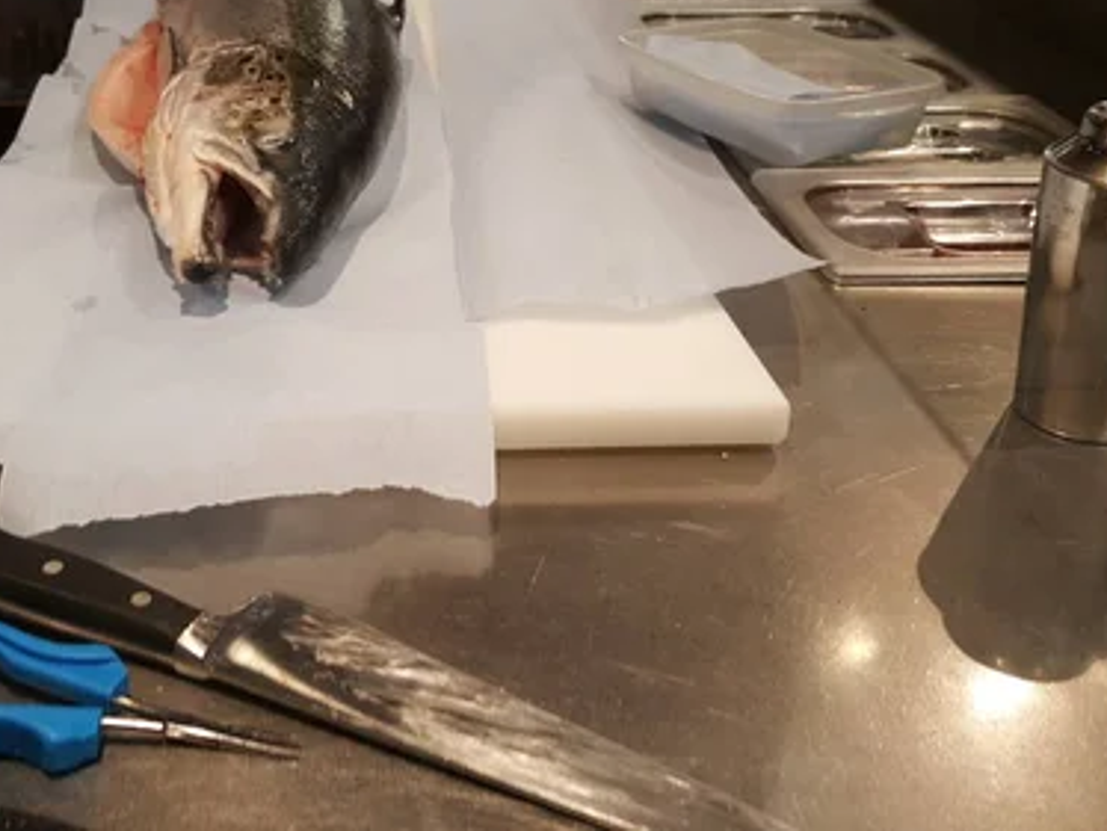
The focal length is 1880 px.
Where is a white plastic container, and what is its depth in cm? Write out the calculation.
Location: (779, 87)
Endpoints: (628, 63), (922, 110)
Size in the image = √((922 - 628)² + (110 - 63)²) = 298 px
Real size ≈ 20.5 cm
Depth = focal length × real size / size in the image = 1880 × 20.5 / 298 = 129.3 cm
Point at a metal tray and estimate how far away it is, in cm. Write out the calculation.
Location: (963, 134)
Endpoints: (744, 167), (1070, 122)
Size in the image = √((1070 - 744)² + (167 - 122)²) = 329 px
Real size ≈ 24.0 cm
Depth = focal length × real size / size in the image = 1880 × 24.0 / 329 = 137.1 cm
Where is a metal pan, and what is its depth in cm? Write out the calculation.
Location: (910, 220)
Endpoints: (771, 211), (1031, 226)
Size in the image = √((1031 - 771)² + (226 - 211)²) = 260 px
Real size ≈ 16.9 cm
Depth = focal length × real size / size in the image = 1880 × 16.9 / 260 = 122.2 cm
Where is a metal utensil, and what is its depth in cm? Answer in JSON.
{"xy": [22, 726], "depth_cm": 76.1}
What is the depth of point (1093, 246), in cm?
93.5
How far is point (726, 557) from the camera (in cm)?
89.4
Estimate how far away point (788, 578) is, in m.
0.881
